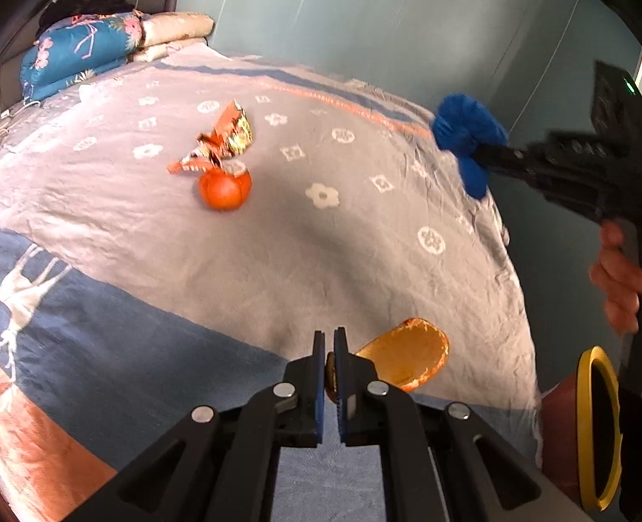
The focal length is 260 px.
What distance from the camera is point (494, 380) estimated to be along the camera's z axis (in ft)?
0.691

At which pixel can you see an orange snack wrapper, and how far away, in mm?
(223, 141), 311 mm

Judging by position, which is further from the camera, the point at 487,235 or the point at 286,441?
the point at 487,235

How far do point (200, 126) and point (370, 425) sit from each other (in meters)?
0.482

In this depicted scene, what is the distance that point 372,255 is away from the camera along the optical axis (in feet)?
0.945

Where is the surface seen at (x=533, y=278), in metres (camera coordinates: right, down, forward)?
(0.762, 0.051, 0.710)

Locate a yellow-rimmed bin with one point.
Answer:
(598, 427)

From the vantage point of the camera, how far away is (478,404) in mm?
187

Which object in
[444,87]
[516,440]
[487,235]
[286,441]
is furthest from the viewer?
[444,87]

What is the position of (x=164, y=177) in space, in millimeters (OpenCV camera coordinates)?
(-202, -110, 282)

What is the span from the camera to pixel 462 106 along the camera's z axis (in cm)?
15.0

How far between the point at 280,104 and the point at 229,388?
1.819 feet

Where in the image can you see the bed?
[284,249]

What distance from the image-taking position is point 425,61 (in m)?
1.085

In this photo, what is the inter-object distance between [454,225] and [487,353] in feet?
0.726

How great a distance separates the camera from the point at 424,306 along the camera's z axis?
259 millimetres

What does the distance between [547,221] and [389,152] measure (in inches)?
30.42

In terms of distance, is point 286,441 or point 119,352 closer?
point 286,441

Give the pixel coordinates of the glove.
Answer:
(469, 130)

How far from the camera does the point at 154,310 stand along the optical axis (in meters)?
0.173

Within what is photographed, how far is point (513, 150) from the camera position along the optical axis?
0.428 feet
